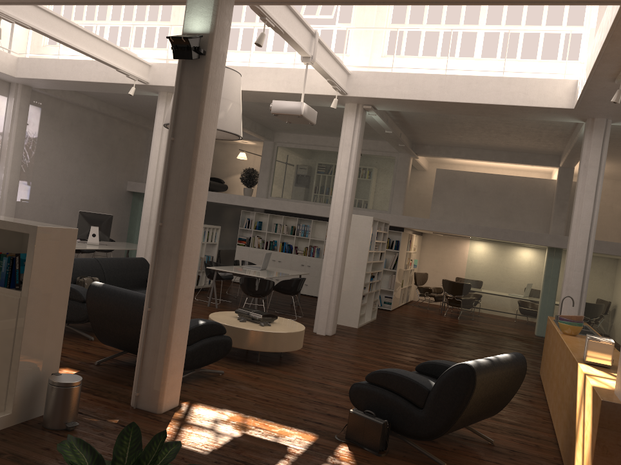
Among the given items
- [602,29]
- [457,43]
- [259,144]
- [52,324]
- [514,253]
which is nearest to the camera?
[52,324]

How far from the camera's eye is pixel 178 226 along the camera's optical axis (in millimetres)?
6227

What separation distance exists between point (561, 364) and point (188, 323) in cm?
512

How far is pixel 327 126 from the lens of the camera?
17197mm

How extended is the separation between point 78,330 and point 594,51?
28.7 feet

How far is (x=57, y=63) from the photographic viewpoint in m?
14.0

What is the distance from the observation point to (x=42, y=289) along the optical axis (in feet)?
18.1

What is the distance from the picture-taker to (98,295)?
24.4ft

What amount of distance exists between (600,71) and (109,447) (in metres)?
7.83

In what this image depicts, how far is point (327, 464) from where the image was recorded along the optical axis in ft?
18.2

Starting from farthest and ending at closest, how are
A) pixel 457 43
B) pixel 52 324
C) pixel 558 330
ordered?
1. pixel 457 43
2. pixel 558 330
3. pixel 52 324

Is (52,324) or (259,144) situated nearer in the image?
(52,324)

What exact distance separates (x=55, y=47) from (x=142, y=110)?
12.8ft

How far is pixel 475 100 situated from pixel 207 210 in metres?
16.2

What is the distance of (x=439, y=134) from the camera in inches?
630

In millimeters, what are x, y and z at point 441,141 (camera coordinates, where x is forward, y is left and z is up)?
(17144, -3927, 2722)

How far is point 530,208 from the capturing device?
17492 mm

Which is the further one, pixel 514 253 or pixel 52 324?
pixel 514 253

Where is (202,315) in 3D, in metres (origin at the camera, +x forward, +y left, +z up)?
(12.53, 2.37, -1.82)

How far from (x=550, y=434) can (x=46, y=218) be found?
15.1 m

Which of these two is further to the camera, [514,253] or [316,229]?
[316,229]

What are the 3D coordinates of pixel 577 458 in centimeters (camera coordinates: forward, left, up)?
(555, -258, -219)

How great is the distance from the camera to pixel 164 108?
45.0 ft
